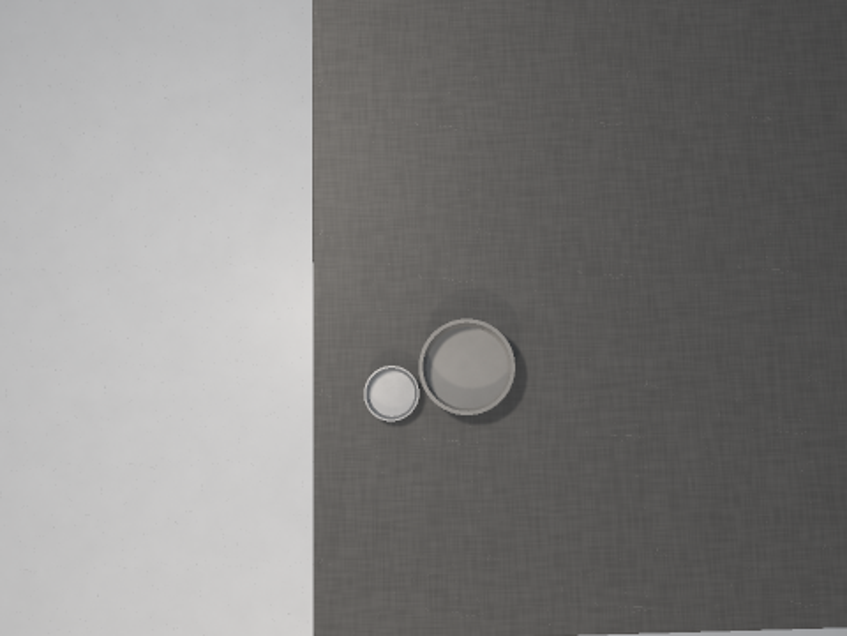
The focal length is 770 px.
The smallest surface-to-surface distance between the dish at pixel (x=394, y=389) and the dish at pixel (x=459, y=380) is 0.007 meters.
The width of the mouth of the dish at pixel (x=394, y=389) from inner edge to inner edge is 0.065 meters.
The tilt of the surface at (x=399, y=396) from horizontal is 0°.
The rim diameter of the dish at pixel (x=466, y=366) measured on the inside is 0.111 meters.
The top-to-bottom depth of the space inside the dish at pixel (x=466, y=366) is 0.015 meters.
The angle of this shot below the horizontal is 81°.
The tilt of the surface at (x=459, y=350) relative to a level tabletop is 0°.
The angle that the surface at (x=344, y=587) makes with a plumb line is 90°.
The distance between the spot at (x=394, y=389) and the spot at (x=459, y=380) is 0.084 meters.
